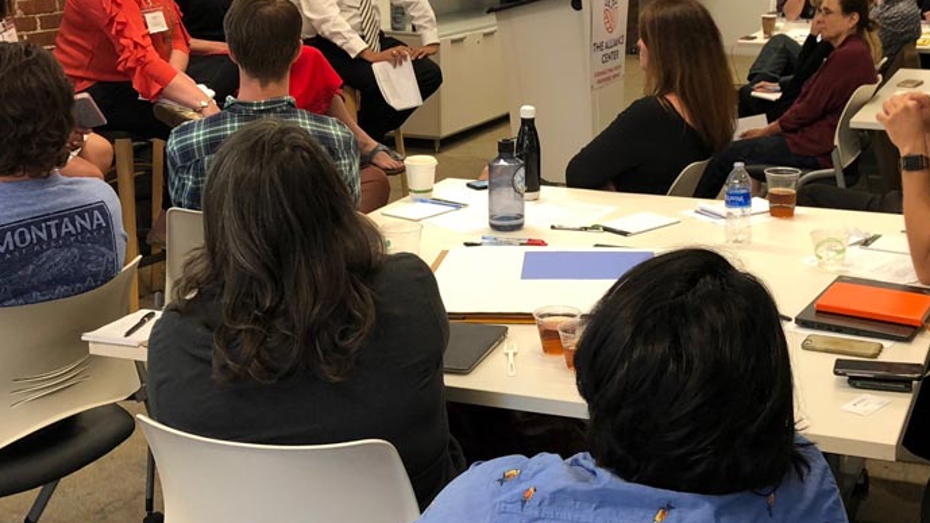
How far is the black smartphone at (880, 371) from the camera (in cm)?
212.5
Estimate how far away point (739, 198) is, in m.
3.035
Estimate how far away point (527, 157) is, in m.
3.383
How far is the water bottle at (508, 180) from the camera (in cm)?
303.1
